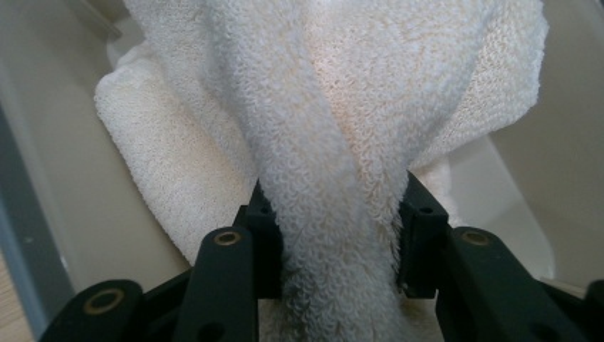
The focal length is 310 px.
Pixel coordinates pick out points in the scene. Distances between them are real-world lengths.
[request] How far is point (586, 69) located from point (448, 133)?
[reply] 2.5in
[request] Find which of the terry cloth @ (335, 214) and point (472, 190) lies farther from the camera.
[reply] point (472, 190)
[request] Which of point (586, 69) and point (349, 308) is the camera farther from?
[reply] point (586, 69)
[request] camera to point (448, 133) distance pls
[reply] 3.9in
[request] distance camera point (349, 106)
[reply] 3.3in
[request] Next, the distance between point (250, 228) and the terry cloth @ (335, 214).
[reply] 0.8in
[request] Measure point (349, 106) to point (316, 140), straight line.
[reply] 0.6in
